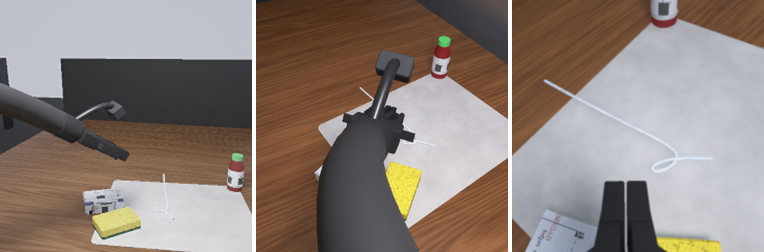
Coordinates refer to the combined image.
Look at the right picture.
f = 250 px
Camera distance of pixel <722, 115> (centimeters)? 31.8 centimeters
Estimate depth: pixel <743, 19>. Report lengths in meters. 0.412 meters
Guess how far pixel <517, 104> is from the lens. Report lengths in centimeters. 35.6 centimeters
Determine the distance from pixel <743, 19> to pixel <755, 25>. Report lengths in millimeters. 23 millimeters
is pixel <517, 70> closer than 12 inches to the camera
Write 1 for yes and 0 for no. 0
